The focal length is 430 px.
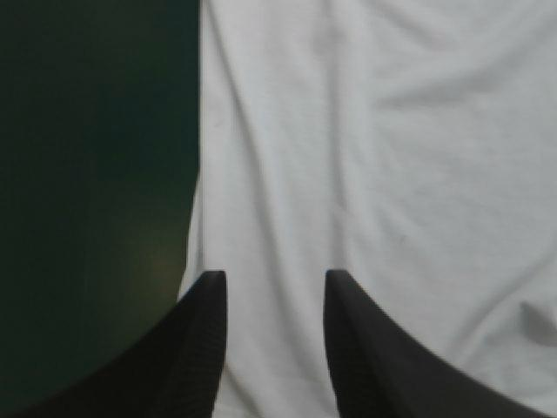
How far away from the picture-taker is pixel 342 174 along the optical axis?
285 mm

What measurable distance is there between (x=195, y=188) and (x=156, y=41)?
11.0 centimetres

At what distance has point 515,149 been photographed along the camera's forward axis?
277mm

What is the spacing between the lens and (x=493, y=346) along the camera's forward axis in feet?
0.890

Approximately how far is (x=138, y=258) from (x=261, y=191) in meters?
0.101

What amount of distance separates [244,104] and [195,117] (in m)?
0.038

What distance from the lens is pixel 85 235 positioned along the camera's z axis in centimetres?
31.5

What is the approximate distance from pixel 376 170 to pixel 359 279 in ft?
0.240

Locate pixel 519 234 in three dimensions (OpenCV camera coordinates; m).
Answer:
(0.154, 0.030, 0.274)

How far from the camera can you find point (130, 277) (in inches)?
12.16

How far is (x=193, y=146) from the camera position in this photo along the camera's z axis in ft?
1.003

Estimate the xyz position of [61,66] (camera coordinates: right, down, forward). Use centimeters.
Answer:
(-15.8, -9.0, 32.2)

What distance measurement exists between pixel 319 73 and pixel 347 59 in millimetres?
20

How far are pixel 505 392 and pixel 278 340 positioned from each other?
0.471 feet

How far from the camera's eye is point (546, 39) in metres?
0.276

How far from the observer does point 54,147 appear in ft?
1.052

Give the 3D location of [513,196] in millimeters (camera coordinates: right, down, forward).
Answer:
(151, 6, 275)

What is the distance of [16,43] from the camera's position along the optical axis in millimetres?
327
